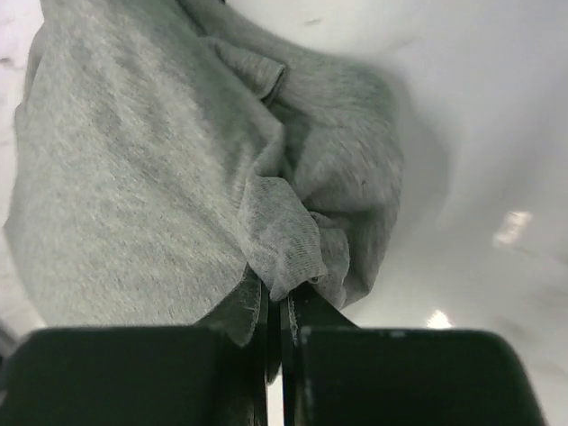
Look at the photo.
Question: Give me the depth of the surface at (94, 195).
a: 42.7 cm
b: 29.2 cm
c: 62.3 cm
d: 20.0 cm
Answer: d

Question: How far is the surface at (149, 211) located from the surface at (316, 119)?
a: 43.7 cm
b: 20.6 cm
c: 9.7 cm
d: 4.6 cm
Answer: c

Question: Relative to the camera, is the surface at (316, 119) nearer than the surface at (113, 173)?
a: Yes
b: No
Answer: a

Question: Does the gap between the lens and the surface at (149, 211) exceed 8 cm?
a: No
b: Yes
Answer: b

Question: Distance of the surface at (196, 258) from the lens?
a: 32.8 cm
b: 62.5 cm
c: 119.4 cm
d: 17.2 cm
Answer: d

Question: Depth to the surface at (203, 176), please.
a: 16.0 cm
b: 4.1 cm
c: 8.1 cm
d: 31.5 cm
Answer: a

Question: Could you estimate how far the surface at (518, 312) is from the camera?
a: 8.8 cm
b: 15.1 cm
Answer: b

